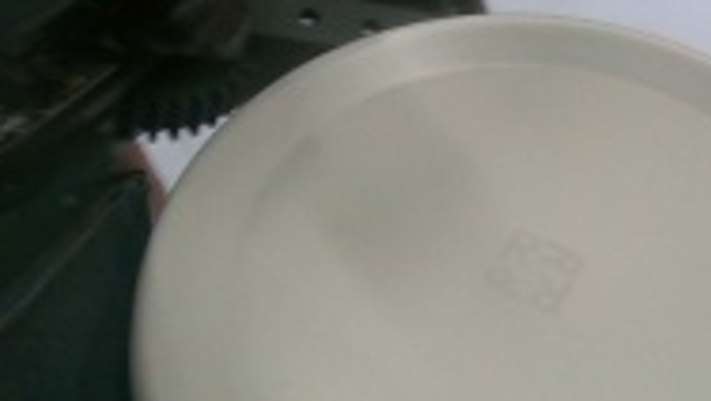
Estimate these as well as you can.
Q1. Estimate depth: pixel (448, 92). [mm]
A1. Maybe 91 mm.

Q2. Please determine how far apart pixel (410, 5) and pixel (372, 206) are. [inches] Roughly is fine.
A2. Around 3 in.

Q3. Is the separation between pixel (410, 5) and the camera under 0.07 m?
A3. no

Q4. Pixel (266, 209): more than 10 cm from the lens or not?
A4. no

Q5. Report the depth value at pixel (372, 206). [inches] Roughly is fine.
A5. Approximately 3 in.

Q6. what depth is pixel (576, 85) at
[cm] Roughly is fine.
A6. It's 9 cm away.

